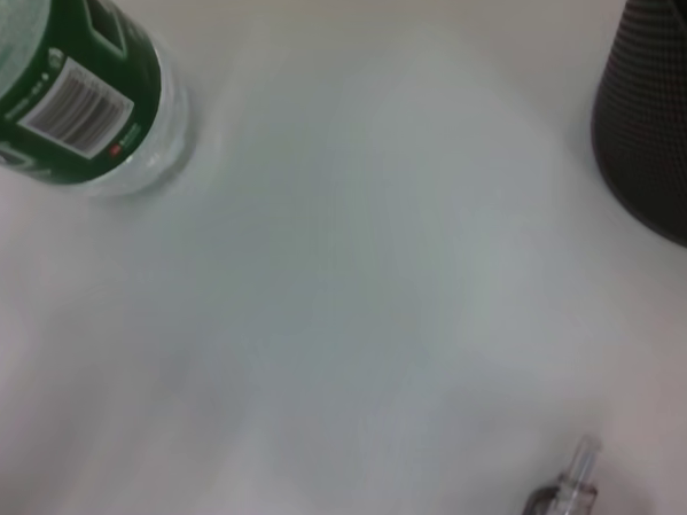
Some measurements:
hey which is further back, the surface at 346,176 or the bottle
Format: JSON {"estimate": "surface at 346,176"}
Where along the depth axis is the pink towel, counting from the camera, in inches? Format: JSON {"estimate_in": null}
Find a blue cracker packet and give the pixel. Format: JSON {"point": null}
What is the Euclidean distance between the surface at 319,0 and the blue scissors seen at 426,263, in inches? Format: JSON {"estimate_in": null}
